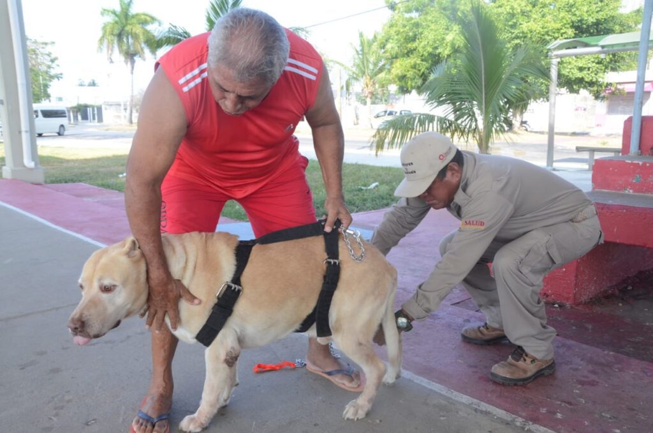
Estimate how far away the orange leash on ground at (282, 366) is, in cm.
334.0
